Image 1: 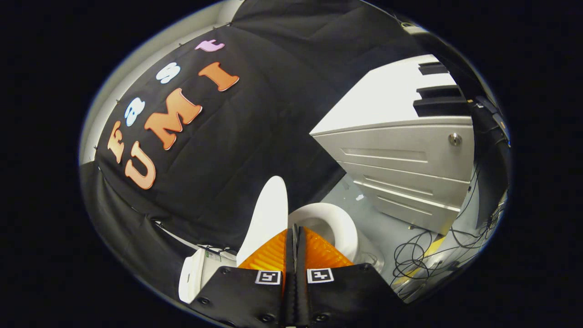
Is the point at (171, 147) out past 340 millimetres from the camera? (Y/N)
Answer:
Y
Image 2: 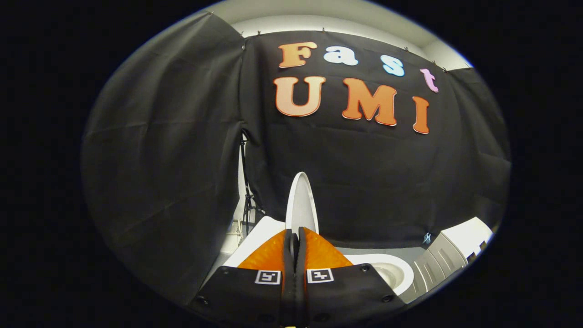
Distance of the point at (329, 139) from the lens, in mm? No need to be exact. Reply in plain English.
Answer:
Relative to the camera, the point at (329, 139) sits at a depth of 1002 millimetres.
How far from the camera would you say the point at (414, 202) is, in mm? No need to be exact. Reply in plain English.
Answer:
The camera is separated from the point at (414, 202) by 892 millimetres.
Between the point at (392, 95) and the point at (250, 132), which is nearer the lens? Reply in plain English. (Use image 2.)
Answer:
Looking at the point at (250, 132) and the point at (392, 95), what sits nearer the lens is the point at (392, 95).
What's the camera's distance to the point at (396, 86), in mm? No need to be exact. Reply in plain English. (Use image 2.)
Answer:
The depth of the point at (396, 86) is 725 millimetres.
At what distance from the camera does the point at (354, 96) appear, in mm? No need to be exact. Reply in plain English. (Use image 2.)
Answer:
Seen from the camera, the point at (354, 96) lies at a depth of 853 millimetres.
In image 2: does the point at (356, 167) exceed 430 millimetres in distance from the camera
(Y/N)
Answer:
Y
